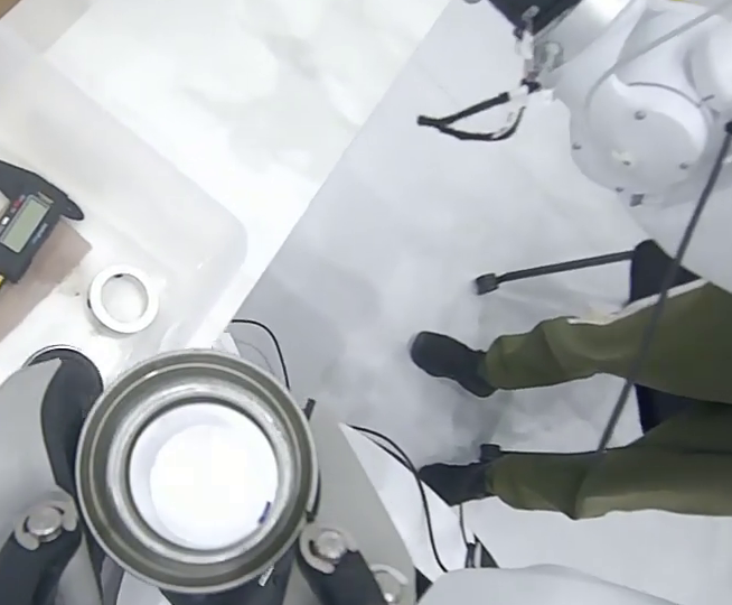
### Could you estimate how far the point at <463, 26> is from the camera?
73.8 in, roughly.

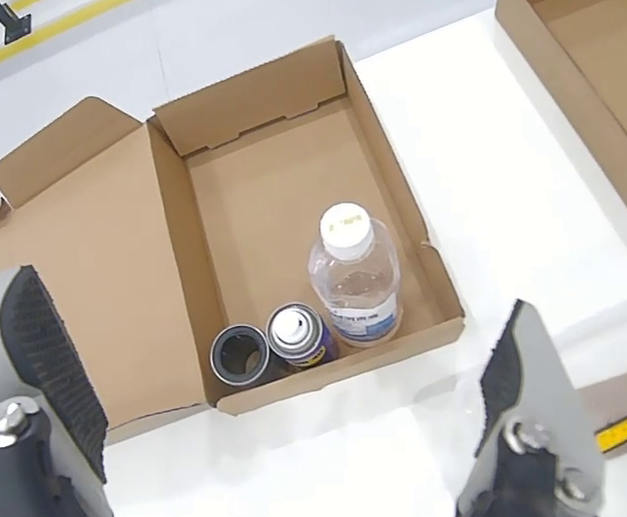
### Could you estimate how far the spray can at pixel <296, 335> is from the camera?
13.2 in, roughly.

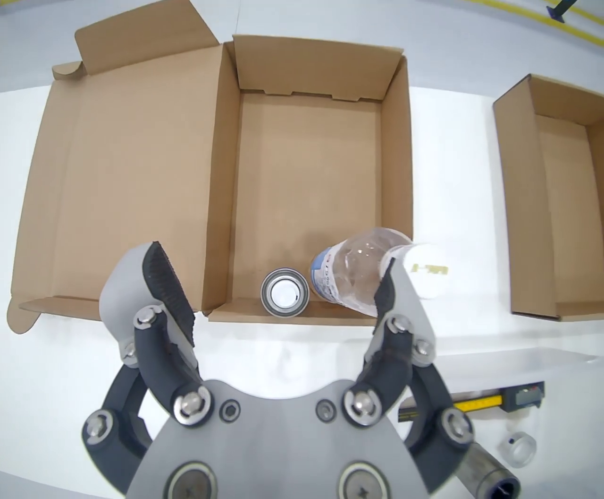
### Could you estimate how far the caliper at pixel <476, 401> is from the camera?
10.8 in, roughly.

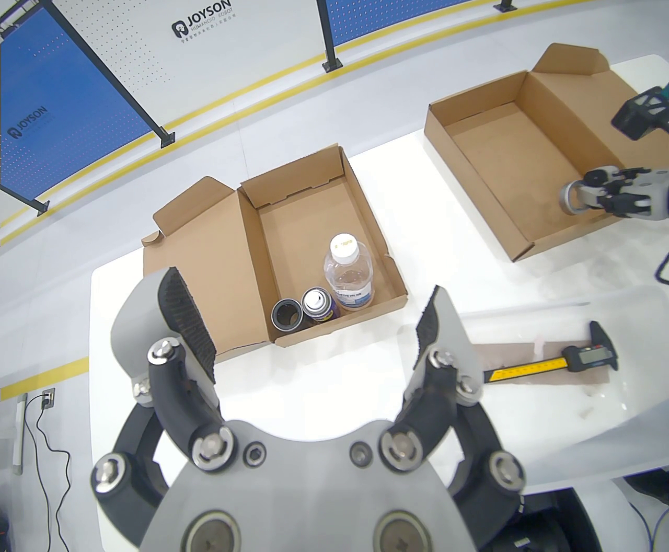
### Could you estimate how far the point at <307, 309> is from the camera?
13.6 in, roughly.

